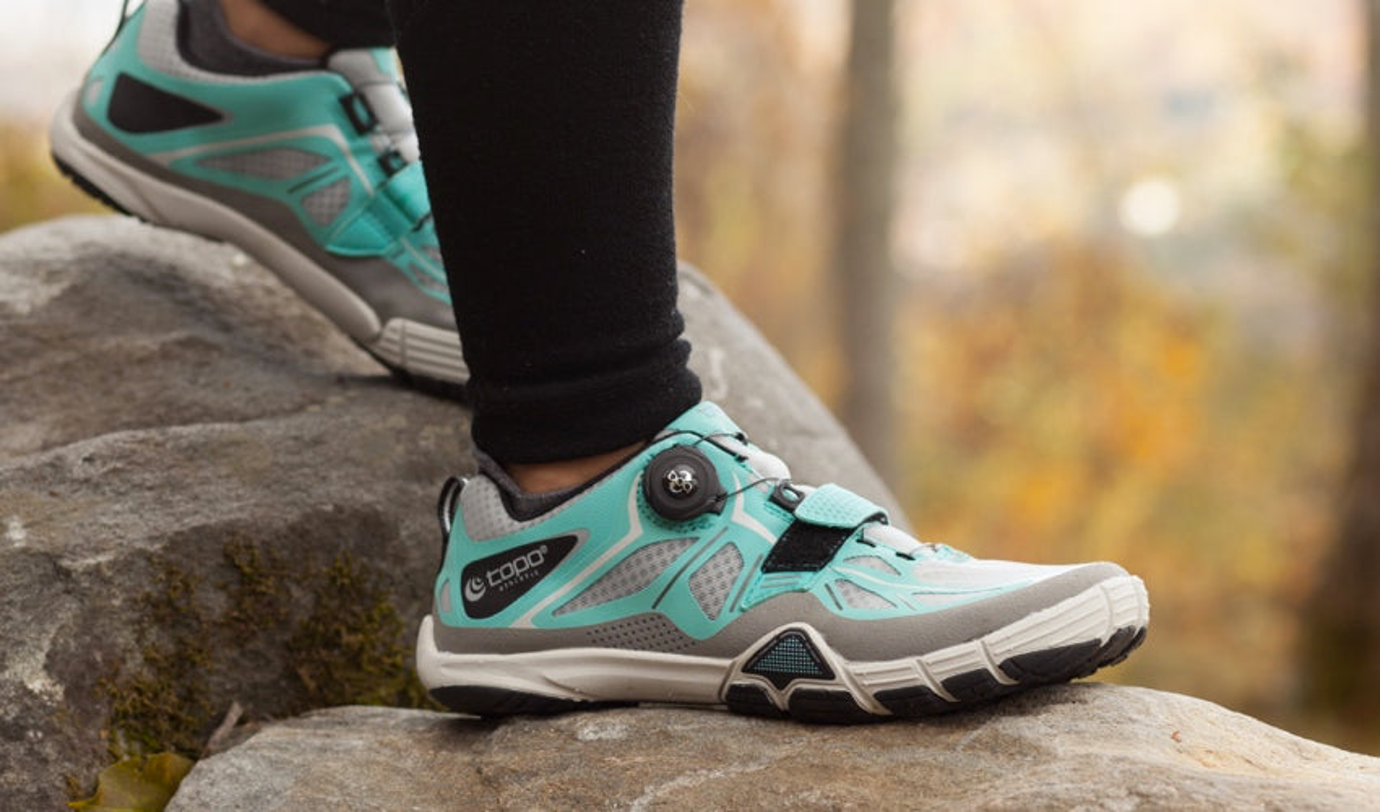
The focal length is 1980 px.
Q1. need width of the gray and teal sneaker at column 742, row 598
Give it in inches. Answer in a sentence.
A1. My estimate is 4.0 inches.

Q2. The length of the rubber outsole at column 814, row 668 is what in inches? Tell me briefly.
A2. Roughly 10.0 inches at its longest.

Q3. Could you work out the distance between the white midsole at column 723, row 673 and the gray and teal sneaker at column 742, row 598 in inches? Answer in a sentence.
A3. That's roughly 1.1 inches.

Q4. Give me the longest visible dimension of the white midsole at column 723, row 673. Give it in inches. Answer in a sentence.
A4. I'd put the white midsole at column 723, row 673 at 10.4 inches.

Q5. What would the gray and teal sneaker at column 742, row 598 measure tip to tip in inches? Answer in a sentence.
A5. I'd put the gray and teal sneaker at column 742, row 598 at 10.3 inches.

